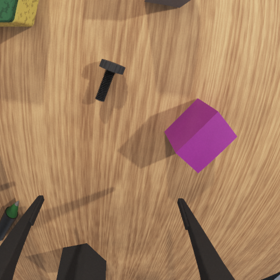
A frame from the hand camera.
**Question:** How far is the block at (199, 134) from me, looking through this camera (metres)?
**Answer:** I'd estimate 0.13 m.

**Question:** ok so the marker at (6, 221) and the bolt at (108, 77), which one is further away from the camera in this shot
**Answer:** The marker lies farther out.

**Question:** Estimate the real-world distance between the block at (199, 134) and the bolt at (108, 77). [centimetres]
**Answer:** roughly 8 cm

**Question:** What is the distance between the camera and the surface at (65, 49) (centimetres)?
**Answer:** 13 cm.

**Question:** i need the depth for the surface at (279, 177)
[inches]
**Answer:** Depth: 9 in.

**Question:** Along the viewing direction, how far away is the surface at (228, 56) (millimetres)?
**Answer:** The depth is 149 mm.

